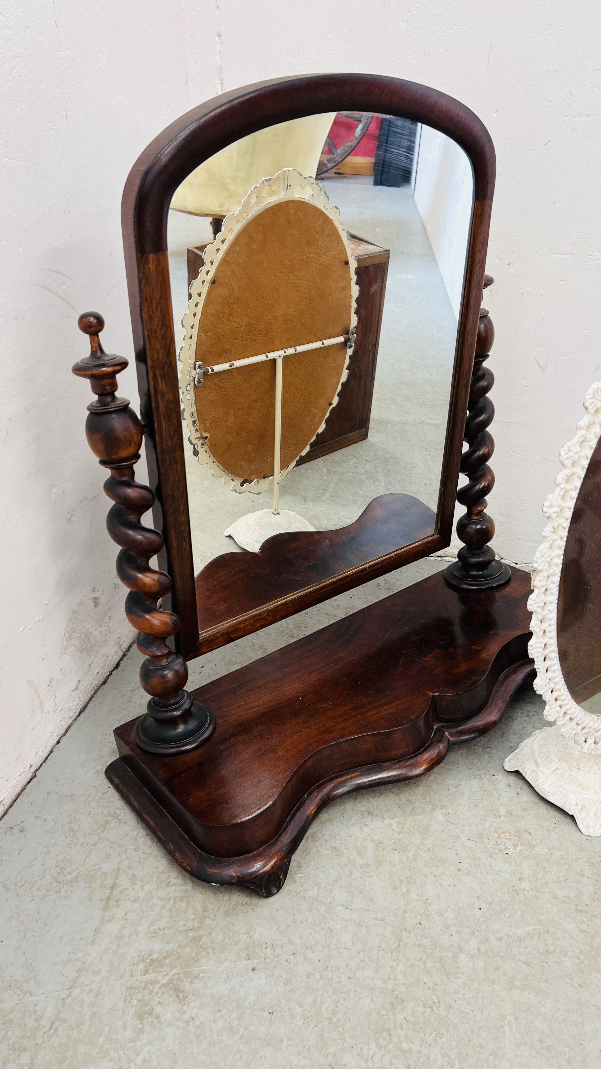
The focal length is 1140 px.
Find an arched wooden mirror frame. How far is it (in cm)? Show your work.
Pixel: (160, 318)
Edges: (212, 647), (314, 78)
Size in the image = √((314 - 212)² + (647 - 78)²) = 578 px
Actual size ≈ 53.4 cm
Depth = focal length · actual size / size in the image = 1140 · 53.4 / 578 = 105.3 cm
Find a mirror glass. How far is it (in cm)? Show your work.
Pixel: (339, 382)
Edges: (279, 595), (348, 112)
Size in the image = √((348 - 279)² + (595 - 112)²) = 488 px
Actual size ≈ 51.3 cm
Depth = focal length · actual size / size in the image = 1140 · 51.3 / 488 = 119.8 cm
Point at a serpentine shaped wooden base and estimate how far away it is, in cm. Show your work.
Pixel: (327, 726)
Edges: (154, 832), (526, 607)
Size in the image = √((526 - 154)² + (832 - 607)²) = 435 px
Actual size ≈ 47.5 cm
Depth = focal length · actual size / size in the image = 1140 · 47.5 / 435 = 124.5 cm
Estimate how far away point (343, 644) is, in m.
1.343
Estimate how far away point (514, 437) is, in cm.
156.5
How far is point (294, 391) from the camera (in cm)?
120.5
